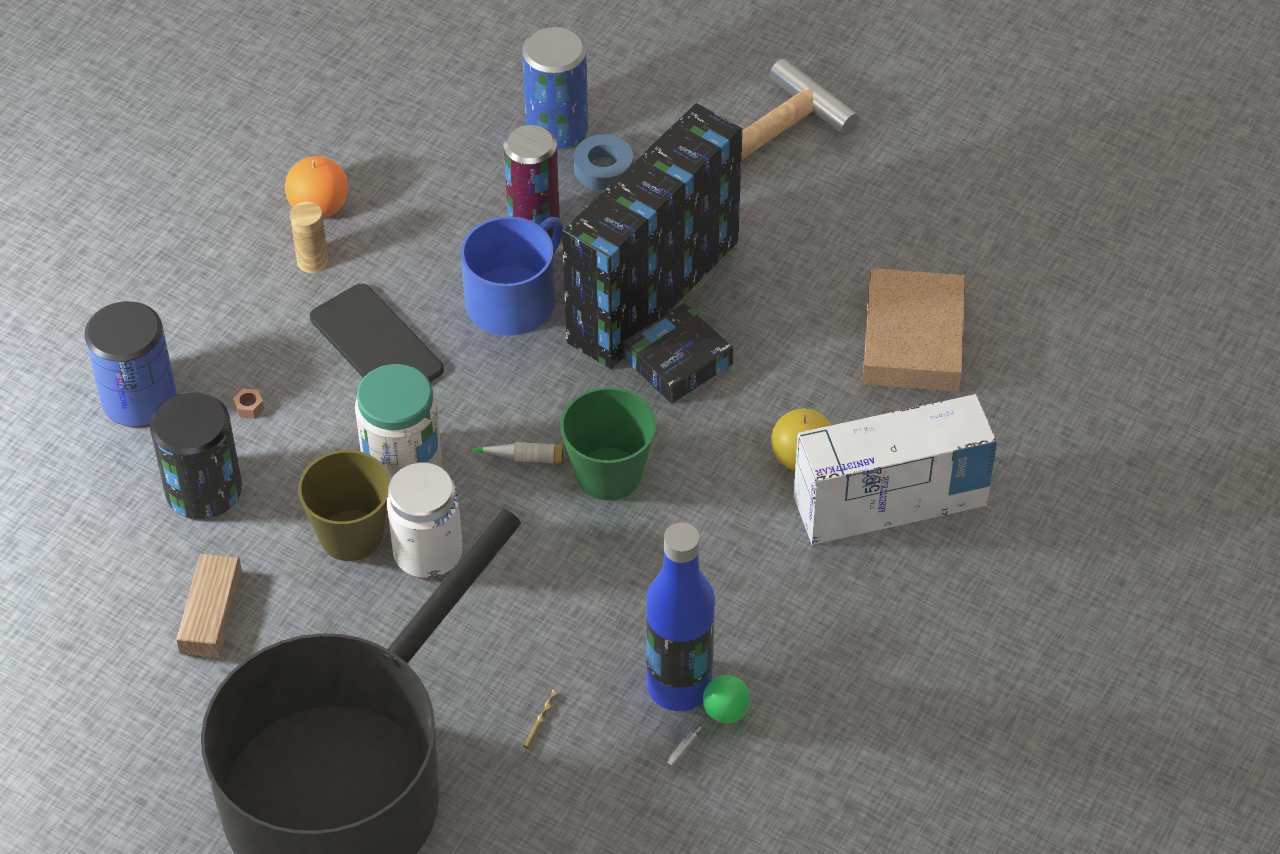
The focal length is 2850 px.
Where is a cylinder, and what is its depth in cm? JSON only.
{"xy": [309, 237], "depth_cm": 285.8}
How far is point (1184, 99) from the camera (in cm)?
304.7
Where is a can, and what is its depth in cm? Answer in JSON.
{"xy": [196, 455], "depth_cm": 263.1}
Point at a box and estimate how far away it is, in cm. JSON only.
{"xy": [914, 330], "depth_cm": 281.2}
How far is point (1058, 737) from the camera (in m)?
2.564
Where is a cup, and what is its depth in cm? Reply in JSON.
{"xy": [608, 440], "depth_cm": 275.3}
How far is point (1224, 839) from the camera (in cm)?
250.0
